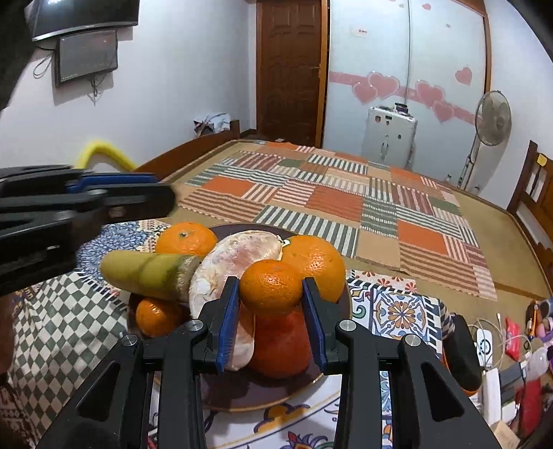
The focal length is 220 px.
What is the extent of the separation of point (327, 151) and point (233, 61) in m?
1.75

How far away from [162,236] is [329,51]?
79.40 inches

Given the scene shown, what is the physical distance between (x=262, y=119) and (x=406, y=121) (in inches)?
72.87

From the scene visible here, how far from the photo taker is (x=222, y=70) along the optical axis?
180.0 centimetres

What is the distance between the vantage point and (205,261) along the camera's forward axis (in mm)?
137

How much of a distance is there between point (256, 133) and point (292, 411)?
2932 millimetres

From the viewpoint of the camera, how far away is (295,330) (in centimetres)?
11.9

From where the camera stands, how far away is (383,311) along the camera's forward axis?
0.611 feet

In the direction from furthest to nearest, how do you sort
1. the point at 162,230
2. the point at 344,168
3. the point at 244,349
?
the point at 344,168, the point at 162,230, the point at 244,349

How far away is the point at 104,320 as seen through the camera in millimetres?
156

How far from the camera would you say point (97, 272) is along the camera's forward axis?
0.680 ft

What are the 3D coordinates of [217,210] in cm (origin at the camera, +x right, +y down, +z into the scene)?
(-18.0, -4.2, 65.5)

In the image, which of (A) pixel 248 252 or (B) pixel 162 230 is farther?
(B) pixel 162 230

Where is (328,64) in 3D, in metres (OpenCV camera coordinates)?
(0.456, -1.367, 1.485)

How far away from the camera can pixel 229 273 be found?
0.13m

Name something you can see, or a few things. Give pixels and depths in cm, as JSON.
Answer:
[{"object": "yellow-green banana", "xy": [147, 271], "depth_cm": 13.4}, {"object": "dark round plate", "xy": [275, 397], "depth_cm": 10.6}, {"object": "small orange", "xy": [271, 287], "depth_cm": 10.3}, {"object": "pink pomelo wedge", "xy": [236, 265], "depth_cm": 13.8}]

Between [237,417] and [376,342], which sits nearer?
[376,342]

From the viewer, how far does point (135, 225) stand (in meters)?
0.29
